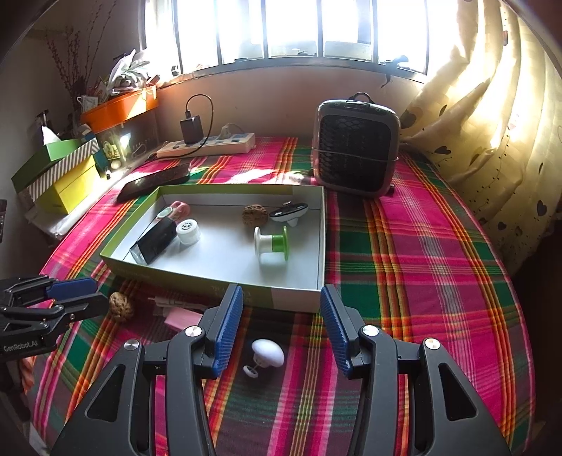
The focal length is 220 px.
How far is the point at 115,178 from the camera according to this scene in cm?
44.6

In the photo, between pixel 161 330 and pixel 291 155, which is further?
pixel 291 155

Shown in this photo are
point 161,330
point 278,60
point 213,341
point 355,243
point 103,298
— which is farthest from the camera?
point 278,60

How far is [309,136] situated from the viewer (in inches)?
20.73

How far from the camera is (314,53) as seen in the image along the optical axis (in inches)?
15.91

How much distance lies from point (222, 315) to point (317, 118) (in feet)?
0.878

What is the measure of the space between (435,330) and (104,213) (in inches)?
20.84

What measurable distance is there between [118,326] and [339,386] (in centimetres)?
21.1

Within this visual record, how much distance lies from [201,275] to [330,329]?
0.156 metres

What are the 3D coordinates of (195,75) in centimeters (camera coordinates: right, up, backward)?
(-24.9, 47.5, -47.9)

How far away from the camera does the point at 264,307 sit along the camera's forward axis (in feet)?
0.588

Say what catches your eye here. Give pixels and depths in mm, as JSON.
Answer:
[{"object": "white mushroom-shaped knob", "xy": [267, 353], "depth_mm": 131}, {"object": "green-walled cardboard tray", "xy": [299, 298], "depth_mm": 159}]

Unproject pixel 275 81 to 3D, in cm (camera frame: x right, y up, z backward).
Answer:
(-1.1, 39.8, -45.6)

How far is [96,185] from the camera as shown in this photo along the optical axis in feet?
1.383

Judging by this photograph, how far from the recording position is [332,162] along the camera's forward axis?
27.6 cm

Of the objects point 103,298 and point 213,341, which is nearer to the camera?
point 213,341

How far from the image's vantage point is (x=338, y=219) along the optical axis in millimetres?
263

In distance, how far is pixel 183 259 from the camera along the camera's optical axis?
225mm
